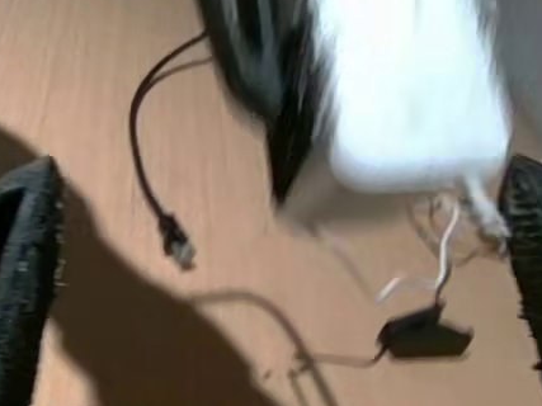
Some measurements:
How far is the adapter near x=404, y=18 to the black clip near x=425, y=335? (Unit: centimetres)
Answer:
approx. 46 cm
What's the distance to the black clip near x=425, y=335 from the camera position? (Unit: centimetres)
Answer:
approx. 56 cm
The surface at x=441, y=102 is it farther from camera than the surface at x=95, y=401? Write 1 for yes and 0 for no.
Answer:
0
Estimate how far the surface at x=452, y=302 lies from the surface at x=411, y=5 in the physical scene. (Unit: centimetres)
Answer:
approx. 51 cm
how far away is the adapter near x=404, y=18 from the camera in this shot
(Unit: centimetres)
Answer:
approx. 13 cm
